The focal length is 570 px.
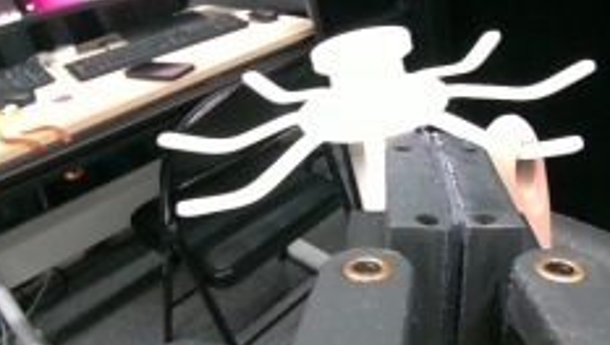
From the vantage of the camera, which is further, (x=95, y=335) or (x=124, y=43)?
(x=95, y=335)

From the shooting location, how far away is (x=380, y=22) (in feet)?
4.773

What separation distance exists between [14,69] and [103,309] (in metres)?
0.793

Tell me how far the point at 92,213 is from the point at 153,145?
290 millimetres

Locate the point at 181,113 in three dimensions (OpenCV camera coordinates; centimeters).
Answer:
(-22.6, -11.1, 112.7)

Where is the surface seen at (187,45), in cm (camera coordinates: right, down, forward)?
(-28.3, -31.4, 147.5)

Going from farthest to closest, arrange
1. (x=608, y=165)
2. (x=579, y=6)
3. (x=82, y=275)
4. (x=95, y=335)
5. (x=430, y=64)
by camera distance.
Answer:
(x=82, y=275), (x=95, y=335), (x=430, y=64), (x=608, y=165), (x=579, y=6)

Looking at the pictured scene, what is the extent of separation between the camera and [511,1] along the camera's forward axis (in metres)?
1.354

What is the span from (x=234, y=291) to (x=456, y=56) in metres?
0.985

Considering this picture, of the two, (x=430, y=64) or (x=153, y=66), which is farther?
(x=430, y=64)

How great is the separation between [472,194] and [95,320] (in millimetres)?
1934

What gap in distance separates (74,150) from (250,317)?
841mm

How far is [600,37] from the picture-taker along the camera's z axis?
120.8cm

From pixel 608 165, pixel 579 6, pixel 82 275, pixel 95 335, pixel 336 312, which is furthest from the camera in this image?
pixel 82 275

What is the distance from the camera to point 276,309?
1691 mm

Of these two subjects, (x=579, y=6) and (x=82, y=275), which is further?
(x=82, y=275)

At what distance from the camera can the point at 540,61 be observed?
1368 mm

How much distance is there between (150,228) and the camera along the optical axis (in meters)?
1.385

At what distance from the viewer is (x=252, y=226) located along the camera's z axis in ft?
4.288

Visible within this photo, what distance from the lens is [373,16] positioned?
4.853 ft

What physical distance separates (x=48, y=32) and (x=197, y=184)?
602 mm

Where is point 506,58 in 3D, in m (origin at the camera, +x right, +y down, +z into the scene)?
(0.535, -0.303, 1.452)

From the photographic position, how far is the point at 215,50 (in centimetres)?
140.1
